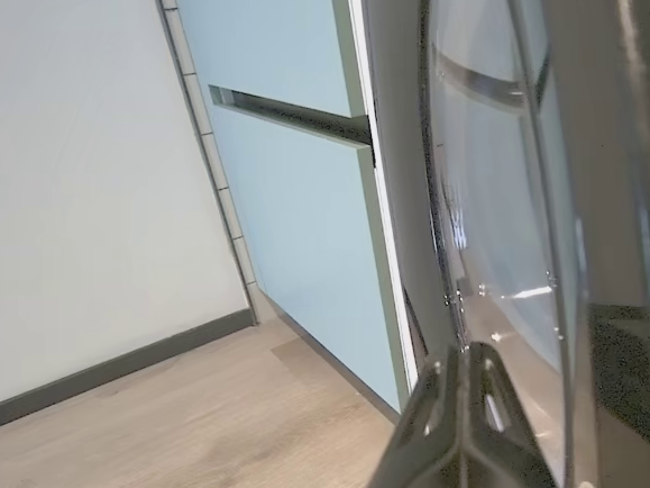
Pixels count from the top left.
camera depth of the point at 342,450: 0.872 m
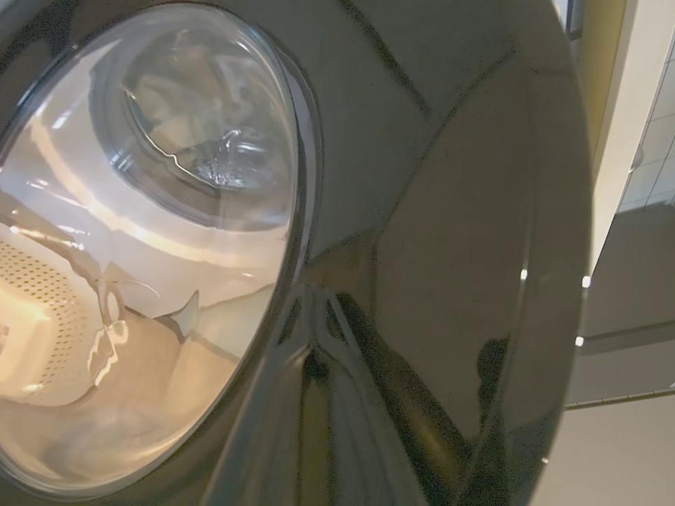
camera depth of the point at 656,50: 0.306 m
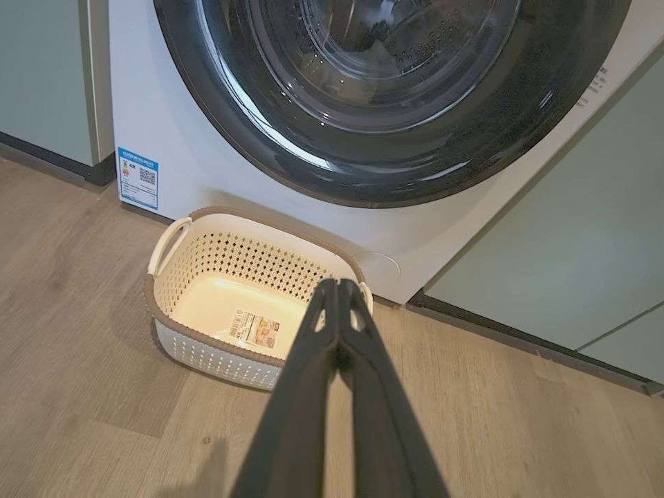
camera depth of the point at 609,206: 0.486 m
